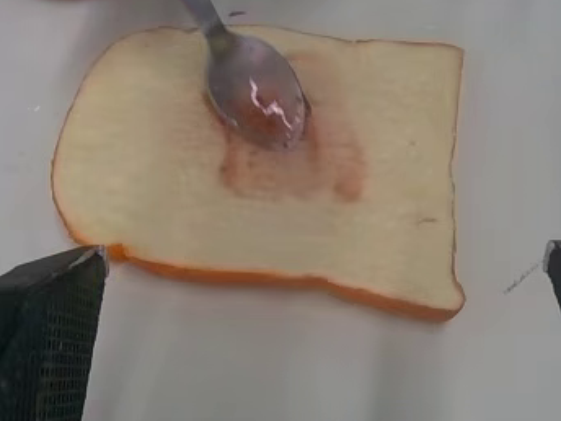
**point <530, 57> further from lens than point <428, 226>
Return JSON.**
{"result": true}

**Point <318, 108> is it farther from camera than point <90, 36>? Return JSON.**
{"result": false}

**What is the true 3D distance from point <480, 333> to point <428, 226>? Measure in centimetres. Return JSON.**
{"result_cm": 4.0}

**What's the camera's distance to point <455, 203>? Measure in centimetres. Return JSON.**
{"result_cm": 23.9}

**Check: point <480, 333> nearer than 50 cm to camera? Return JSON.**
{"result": true}

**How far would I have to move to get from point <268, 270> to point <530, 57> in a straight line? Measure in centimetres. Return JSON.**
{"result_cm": 15.0}

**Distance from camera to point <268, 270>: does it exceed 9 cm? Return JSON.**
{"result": true}

